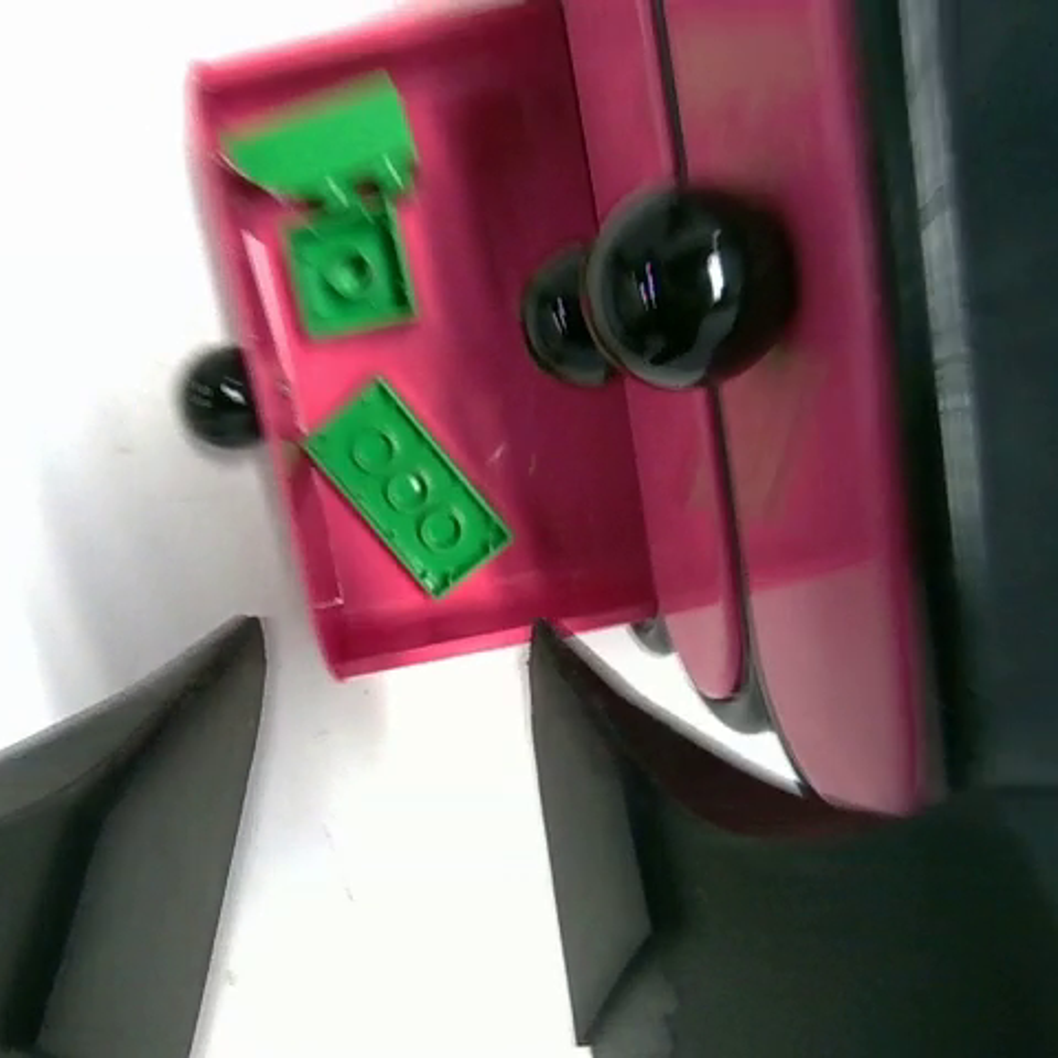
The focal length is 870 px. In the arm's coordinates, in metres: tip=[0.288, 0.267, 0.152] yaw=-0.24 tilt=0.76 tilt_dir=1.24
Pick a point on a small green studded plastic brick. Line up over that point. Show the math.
Small green studded plastic brick: at (371, 450)
Spot straight below the gripper: (379, 546)
Offset right in the picture ≈ -0.003 m
Offset up in the picture ≈ 0.029 m
Picture right, in the arm's axes = (cos(yaw), sin(yaw)) = (cos(-0.24), sin(-0.24)) = (0.971, -0.238)
Picture up, in the arm's axes = (-sin(yaw), cos(yaw)) = (0.238, 0.971)
Move = offset right · picture right + offset up · picture up = -0.003 · (0.971, -0.238) + 0.029 · (0.238, 0.971) = (0.004, 0.029) m
Goal = tip + move = (0.288, 0.267) + (0.004, 0.029) = (0.292, 0.296) m
Length of the move = √(0.004² + 0.029²) = 0.029 m
Lined up before the move (within 0.02 m)? 0.029 ≥ 0.02, so no
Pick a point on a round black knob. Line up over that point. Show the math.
Round black knob: at (688, 270)
Spot straight below the gripper: (379, 546)
Offset right in the picture ≈ 0.039 m
Offset up in the picture ≈ 0.058 m
Picture right, in the arm's axes = (cos(yaw), sin(yaw)) = (cos(-0.24), sin(-0.24)) = (0.971, -0.238)
Picture up, in the arm's axes = (-sin(yaw), cos(yaw)) = (0.238, 0.971)
Move = offset right · picture right + offset up · picture up = 0.039 · (0.971, -0.238) + 0.058 · (0.238, 0.971) = (0.052, 0.047) m
Goal = tip + move = (0.288, 0.267) + (0.052, 0.047) = (0.340, 0.314) m
Length of the move = √(0.052² + 0.047²) = 0.070 m
Lined up before the move (within 0.02 m)? 0.070 ≥ 0.02, so no
